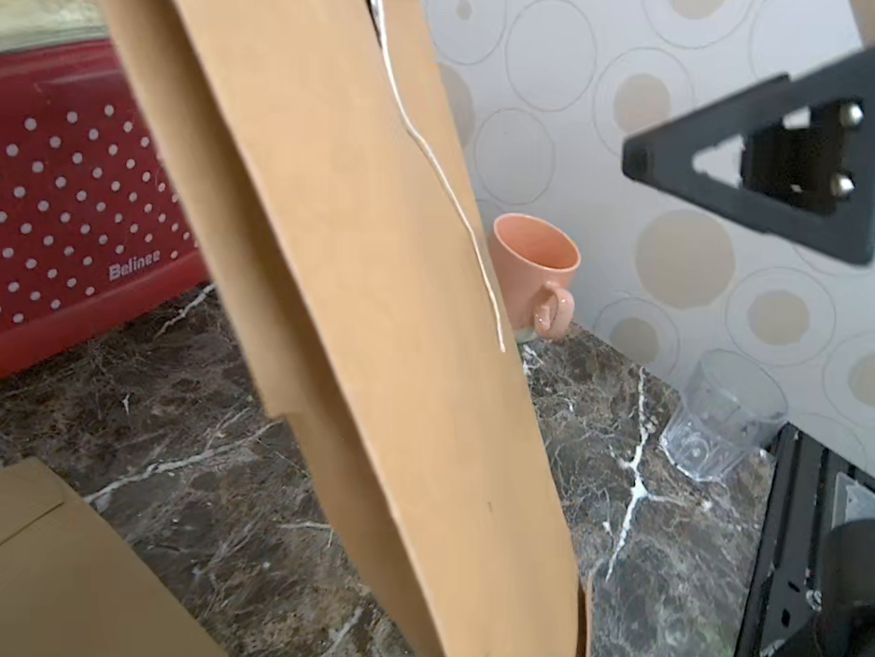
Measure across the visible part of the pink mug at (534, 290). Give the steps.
Physical size: about 11.3 cm
Opposite edges: (533, 217), (536, 334)
Apparent size = sqrt((536 - 533)^2 + (334 - 217)^2) = 117 px
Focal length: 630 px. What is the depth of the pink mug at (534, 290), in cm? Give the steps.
Distance from the camera = focal length * physical size / apparent size = 630 * 11.3 / 117 = 60.8 cm
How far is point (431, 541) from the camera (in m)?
0.096
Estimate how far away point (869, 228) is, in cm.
21.1
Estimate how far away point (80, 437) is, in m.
0.410
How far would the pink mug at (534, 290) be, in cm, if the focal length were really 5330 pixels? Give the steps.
Distance from the camera = focal length * physical size / apparent size = 5330 * 11.3 / 117 = 514.8 cm
